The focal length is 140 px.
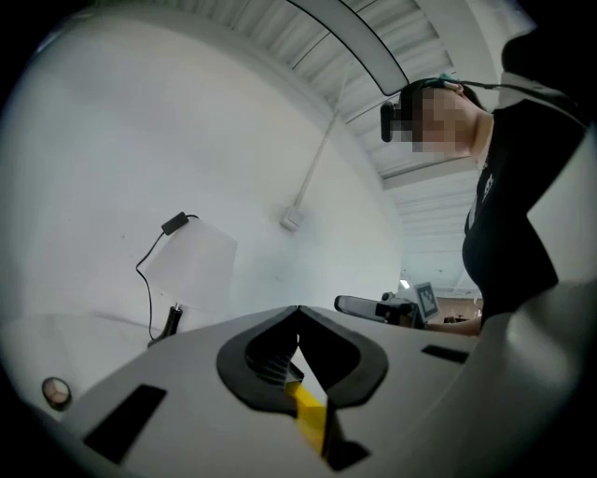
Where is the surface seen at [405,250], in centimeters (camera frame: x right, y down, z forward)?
(253.0, 31.1, 283.1)

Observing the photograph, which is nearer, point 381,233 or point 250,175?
point 250,175

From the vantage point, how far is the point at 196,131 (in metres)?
0.406

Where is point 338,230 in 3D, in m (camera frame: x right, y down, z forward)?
(0.258, -0.047, 0.875)

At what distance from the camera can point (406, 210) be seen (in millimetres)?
1875

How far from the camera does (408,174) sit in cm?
132.7

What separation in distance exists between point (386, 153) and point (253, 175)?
154.8 centimetres

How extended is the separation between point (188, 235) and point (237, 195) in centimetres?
29.8

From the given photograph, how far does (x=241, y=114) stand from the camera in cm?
52.0

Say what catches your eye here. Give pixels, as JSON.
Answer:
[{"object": "compact", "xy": [56, 392]}]

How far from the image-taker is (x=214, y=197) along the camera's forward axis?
456 mm

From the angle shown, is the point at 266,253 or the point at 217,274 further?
the point at 266,253

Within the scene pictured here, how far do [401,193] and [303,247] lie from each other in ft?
6.057

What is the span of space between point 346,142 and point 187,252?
1.392 metres

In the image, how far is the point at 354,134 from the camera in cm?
122.2

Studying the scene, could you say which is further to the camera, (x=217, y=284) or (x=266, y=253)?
(x=266, y=253)

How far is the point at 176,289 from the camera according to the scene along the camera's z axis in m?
0.209

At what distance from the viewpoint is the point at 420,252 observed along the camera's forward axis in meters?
2.650
